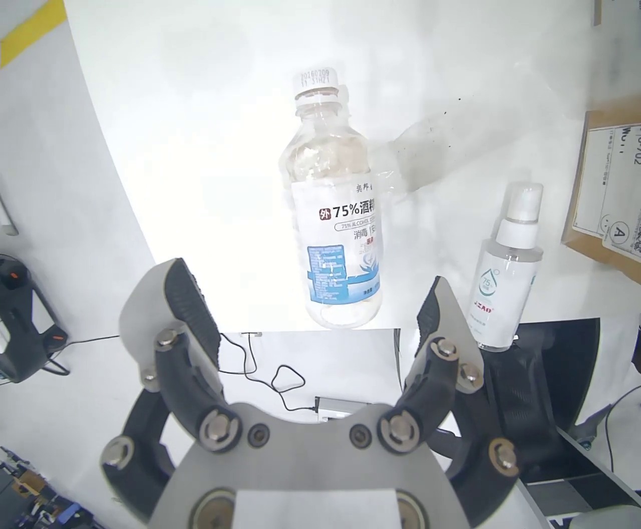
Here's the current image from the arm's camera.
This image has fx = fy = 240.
bigger irl out of the white label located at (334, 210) and the white cap located at (519, 226): the white label
To reach the white label, the white cap located at (519, 226) would have to move horizontally in the image, toward the left.
For the white cap located at (519, 226) to get to the bottle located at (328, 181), it must be dragged across the image to the left.
